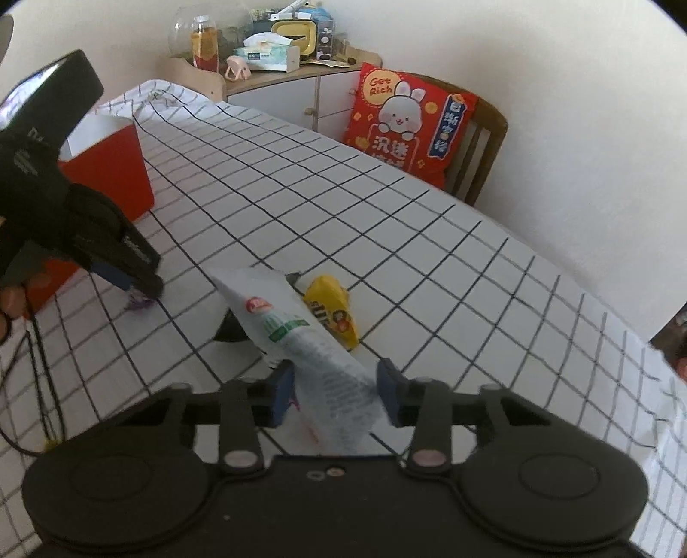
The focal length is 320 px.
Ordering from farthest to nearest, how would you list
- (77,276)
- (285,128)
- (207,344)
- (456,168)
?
(456,168), (285,128), (77,276), (207,344)

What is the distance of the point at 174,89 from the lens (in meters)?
0.54

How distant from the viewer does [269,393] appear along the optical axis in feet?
0.30

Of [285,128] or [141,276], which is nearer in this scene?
[141,276]

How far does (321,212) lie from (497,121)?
2.231 ft

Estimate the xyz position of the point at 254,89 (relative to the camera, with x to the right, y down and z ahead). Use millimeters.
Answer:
(-185, -455, 590)

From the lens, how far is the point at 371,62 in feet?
2.74

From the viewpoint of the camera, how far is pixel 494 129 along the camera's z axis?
0.70 meters

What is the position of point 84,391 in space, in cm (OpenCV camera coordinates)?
(-19.0, 7.3, 17.6)

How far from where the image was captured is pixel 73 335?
0.20m

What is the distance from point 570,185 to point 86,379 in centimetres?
107.5

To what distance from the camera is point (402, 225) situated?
0.32 m

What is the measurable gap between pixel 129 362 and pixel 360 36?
1.14 metres

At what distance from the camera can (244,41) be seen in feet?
2.12

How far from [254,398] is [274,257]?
0.659ft

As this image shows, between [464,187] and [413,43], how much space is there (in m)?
0.50

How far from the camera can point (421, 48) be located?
0.74 meters

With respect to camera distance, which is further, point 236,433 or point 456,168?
point 456,168

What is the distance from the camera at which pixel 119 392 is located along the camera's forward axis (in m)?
0.18

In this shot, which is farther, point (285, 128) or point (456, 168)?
point (456, 168)

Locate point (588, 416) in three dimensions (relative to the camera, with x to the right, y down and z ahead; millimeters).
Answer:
(213, 105, 194)

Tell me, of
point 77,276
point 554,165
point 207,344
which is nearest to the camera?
point 207,344

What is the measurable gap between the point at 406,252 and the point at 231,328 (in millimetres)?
173
